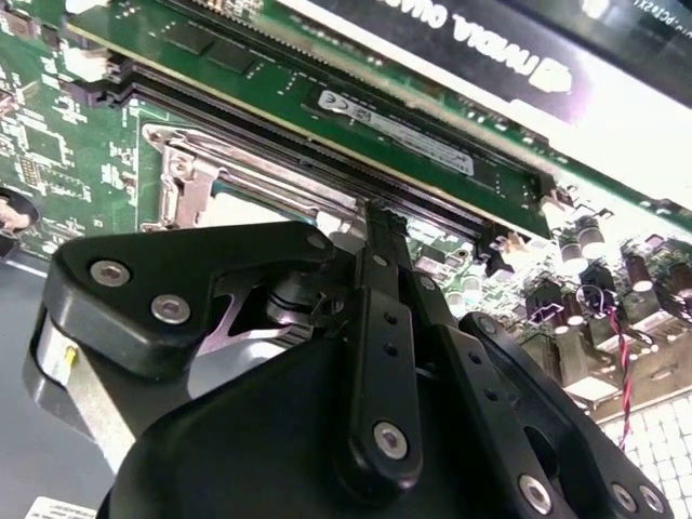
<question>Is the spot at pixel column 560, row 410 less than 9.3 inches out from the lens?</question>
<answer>yes</answer>
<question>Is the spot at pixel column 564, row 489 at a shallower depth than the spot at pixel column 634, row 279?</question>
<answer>yes</answer>
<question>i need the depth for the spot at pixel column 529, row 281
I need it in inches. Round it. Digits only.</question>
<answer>7</answer>
